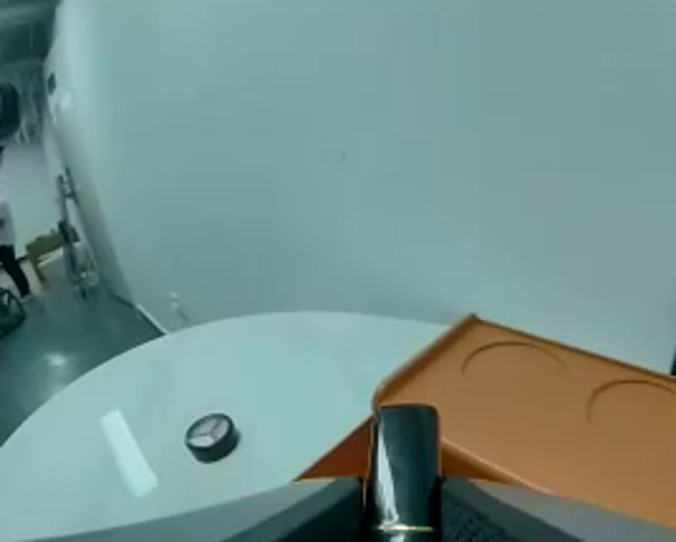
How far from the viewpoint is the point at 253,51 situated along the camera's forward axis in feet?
2.006

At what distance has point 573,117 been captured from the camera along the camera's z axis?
11.45 inches

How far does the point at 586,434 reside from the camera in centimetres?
19.7

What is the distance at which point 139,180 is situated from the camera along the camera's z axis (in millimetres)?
1406

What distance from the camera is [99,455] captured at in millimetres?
363

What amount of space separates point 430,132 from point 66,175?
3805 mm

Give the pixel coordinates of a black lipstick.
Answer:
[402,482]

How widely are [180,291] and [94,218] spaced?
168.3cm

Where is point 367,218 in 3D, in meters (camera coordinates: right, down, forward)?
(0.040, -0.076, 0.544)

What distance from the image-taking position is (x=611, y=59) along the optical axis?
24.9cm

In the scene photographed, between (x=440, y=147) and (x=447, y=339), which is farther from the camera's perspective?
(x=440, y=147)

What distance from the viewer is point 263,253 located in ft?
2.699

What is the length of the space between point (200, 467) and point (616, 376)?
0.367 metres

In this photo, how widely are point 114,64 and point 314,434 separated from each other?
4.981 ft

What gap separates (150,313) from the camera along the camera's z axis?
223.1 cm

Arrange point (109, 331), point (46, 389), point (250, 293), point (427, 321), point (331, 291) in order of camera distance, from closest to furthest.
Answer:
point (427, 321)
point (331, 291)
point (250, 293)
point (46, 389)
point (109, 331)

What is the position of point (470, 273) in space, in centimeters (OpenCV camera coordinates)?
(15.8, 0.2, 43.8)

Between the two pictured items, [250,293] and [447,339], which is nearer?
[447,339]
